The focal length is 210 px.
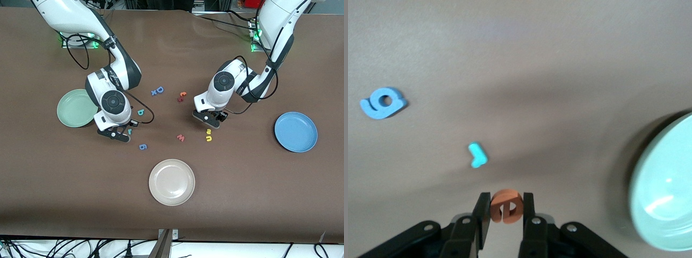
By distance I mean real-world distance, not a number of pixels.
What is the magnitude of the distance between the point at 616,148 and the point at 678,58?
0.402 ft

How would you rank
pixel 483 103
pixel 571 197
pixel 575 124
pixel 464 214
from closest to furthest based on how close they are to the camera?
pixel 464 214
pixel 483 103
pixel 575 124
pixel 571 197

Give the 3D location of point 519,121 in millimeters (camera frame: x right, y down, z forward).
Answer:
(-2, -9, 221)

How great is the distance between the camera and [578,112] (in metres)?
0.23

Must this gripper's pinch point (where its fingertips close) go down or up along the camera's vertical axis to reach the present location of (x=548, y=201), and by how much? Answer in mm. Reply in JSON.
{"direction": "down", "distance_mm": 28}

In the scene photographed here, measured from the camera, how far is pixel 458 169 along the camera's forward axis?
0.734 feet

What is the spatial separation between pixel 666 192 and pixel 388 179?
0.34 m

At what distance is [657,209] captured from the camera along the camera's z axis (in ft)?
0.91

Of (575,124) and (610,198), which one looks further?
(610,198)

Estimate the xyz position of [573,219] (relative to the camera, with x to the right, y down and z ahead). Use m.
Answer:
(0.067, 0.116, 0.267)

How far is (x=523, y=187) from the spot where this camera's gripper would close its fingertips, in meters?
0.08

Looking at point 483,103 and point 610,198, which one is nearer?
point 483,103

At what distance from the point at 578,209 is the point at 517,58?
19.7 centimetres

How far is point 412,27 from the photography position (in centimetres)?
18.2

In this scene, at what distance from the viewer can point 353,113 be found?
7.55 inches

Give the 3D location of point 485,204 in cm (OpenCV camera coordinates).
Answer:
(-2.4, 5.1, 14.2)

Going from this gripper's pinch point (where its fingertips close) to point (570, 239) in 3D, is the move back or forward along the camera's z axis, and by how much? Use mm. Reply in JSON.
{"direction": "back", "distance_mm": 62}

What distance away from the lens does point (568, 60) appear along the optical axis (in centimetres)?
21.3

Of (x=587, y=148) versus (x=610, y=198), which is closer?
(x=587, y=148)

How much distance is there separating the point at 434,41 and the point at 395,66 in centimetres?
4.2

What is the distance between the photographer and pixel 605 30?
0.695ft

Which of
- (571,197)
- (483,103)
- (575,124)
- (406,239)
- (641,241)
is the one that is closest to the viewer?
(406,239)

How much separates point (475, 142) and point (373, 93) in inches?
4.04

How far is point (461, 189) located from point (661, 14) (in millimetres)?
284

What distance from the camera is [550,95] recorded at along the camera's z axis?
219 millimetres

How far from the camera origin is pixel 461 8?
0.18m

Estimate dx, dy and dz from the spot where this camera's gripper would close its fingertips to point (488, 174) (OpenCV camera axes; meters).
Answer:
(-0.026, -0.010, 0.067)
